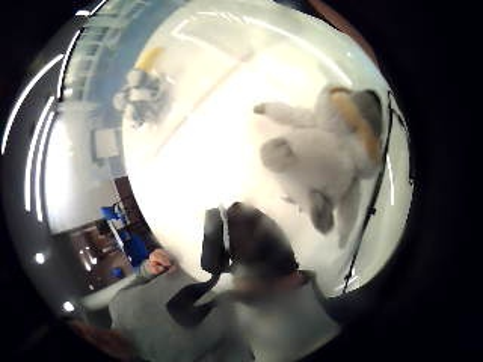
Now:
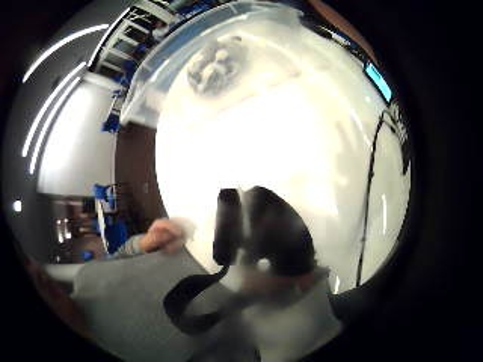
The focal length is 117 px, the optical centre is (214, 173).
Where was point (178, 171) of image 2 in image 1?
[152, 208]
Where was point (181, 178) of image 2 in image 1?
[156, 215]
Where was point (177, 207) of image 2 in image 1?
[163, 238]
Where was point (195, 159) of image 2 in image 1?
[159, 198]
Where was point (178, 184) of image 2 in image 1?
[156, 220]
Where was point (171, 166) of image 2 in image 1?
[146, 203]
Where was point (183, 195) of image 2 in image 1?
[163, 229]
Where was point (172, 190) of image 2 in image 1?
[154, 224]
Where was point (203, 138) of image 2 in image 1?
[158, 177]
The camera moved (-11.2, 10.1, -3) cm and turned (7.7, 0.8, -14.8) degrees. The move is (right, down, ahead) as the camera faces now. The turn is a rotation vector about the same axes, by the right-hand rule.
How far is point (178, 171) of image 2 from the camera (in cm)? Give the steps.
In image 1: (152, 208)
Lens distortion: too large to triangulate
Depth by eye ≈ 32.7 cm
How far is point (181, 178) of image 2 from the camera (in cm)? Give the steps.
In image 1: (156, 215)
Lens distortion: too large to triangulate
Depth by eye ≈ 31.8 cm
